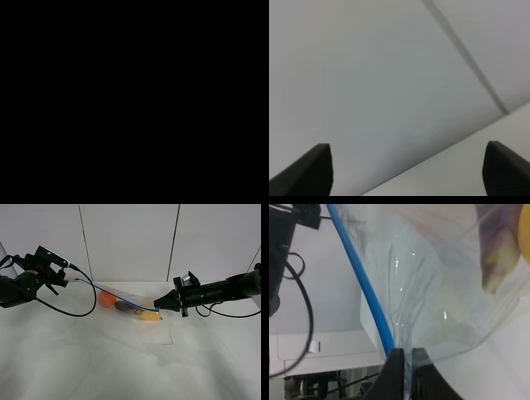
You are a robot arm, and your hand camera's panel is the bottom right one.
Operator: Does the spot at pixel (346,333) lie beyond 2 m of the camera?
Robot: no
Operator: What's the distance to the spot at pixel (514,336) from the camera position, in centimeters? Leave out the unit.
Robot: 27
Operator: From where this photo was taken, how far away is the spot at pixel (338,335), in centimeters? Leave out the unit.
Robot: 93
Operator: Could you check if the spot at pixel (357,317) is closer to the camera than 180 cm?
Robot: yes
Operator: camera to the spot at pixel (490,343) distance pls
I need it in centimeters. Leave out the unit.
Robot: 30
